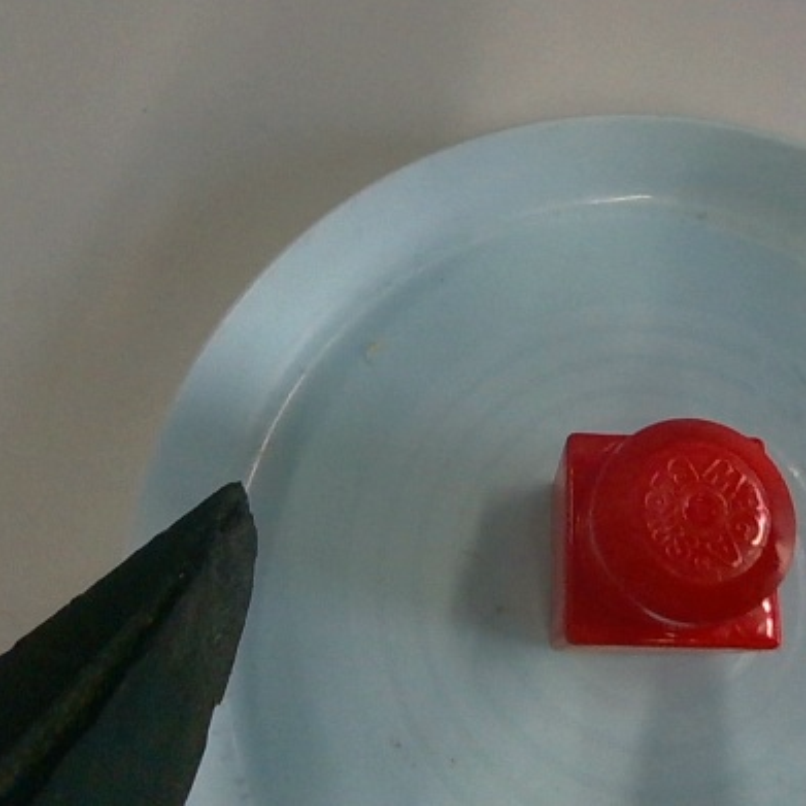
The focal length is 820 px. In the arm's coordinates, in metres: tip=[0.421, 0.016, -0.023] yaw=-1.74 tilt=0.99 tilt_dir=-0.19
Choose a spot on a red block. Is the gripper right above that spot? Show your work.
Red block: pixel (675, 534)
Spot straight below the gripper: (588, 526)
Gap right in the image ≈ 0.011 m
Gap up in the image ≈ -0.002 m
Image right, in the arm's axes = (cos(yaw), sin(yaw)) = (cos(-1.74), sin(-1.74)) = (-0.168, -0.986)
Image up, in the arm's axes = (-sin(yaw), cos(yaw)) = (0.986, -0.168)
Move = gap right · image right + gap up · image up = 0.011 · (-0.168, -0.986) + (-0.002) · (0.986, -0.168) = (-0.004, -0.011) m
New position = tip + move = (0.421, 0.016) + (-0.004, -0.011) = (0.417, 0.005) m
Distance to move = √((-0.004)² + (-0.011)²) = 0.012 m
Lined up (within 0.02 m)? 0.012 < 0.02, so yes
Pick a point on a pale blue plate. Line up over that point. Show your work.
Pale blue plate: pixel (367, 353)
Spot straight below the gripper: (588, 526)
Gap right in the image ≈ -0.040 m
Gap up in the image ≈ 0.044 m
Image right, in the arm's axes = (cos(yaw), sin(yaw)) = (cos(-1.74), sin(-1.74)) = (-0.168, -0.986)
Image up, in the arm's axes = (-sin(yaw), cos(yaw)) = (0.986, -0.168)
Move = gap right · image right + gap up · image up = -0.040 · (-0.168, -0.986) + 0.044 · (0.986, -0.168) = (0.050, 0.032) m
New position = tip + move = (0.421, 0.016) + (0.050, 0.032) = (0.471, 0.048) m
Distance to move = √(0.050² + 0.032²) = 0.059 m
Lined up before the move (within 0.02 m)? 0.059 ≥ 0.02, so no
